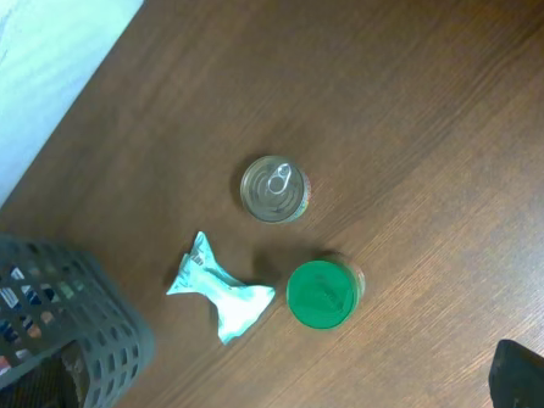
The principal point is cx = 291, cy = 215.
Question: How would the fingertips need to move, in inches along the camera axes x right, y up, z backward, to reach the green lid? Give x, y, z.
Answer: (1.1, -1.2, -10.9)

